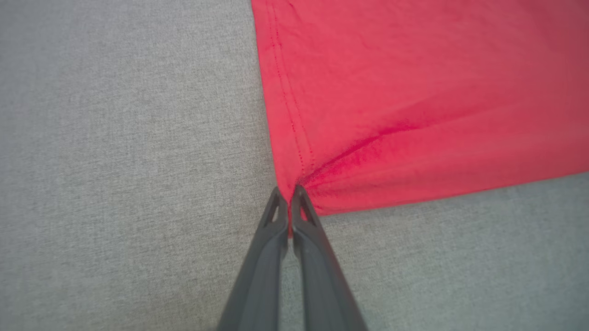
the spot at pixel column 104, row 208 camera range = 131 mm.
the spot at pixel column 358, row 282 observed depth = 130 mm.
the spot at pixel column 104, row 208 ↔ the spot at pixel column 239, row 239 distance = 82 mm.
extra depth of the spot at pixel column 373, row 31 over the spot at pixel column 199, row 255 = 47 mm.
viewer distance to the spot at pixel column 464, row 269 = 137 mm.
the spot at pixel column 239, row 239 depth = 131 mm.
